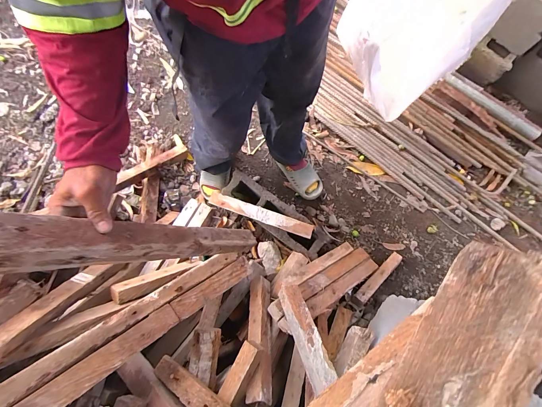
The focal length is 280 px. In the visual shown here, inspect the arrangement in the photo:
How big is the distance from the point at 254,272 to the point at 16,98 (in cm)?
146.3

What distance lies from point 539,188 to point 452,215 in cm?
56.1

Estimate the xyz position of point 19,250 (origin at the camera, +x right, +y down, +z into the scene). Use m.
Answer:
(-0.249, 0.046, 0.281)

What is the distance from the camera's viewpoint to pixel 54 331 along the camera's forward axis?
61.2 cm

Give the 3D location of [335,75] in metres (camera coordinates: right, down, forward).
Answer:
(0.313, -0.620, 1.379)

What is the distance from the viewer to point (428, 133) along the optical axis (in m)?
1.326

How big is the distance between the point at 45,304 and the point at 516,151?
74.35 inches

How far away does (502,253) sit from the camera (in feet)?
0.496

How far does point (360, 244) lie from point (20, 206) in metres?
1.441

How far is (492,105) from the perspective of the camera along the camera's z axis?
1.359 m

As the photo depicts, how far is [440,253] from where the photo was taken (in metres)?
1.210

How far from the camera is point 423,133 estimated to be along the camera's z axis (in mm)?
1327

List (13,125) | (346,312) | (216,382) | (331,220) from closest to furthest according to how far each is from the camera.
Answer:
(216,382) < (346,312) < (331,220) < (13,125)

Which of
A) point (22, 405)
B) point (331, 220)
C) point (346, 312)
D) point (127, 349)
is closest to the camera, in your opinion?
point (22, 405)

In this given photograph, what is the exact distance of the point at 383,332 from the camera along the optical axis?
0.793 meters

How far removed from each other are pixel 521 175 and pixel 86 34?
1769 millimetres

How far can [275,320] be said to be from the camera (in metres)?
0.778

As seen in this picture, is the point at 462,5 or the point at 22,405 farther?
the point at 462,5

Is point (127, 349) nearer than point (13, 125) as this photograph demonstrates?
Yes

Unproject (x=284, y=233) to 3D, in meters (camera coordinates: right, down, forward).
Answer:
(0.046, 0.103, 0.959)

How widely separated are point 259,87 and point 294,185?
0.599m

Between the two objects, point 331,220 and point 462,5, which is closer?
point 462,5

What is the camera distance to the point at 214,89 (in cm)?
54.7
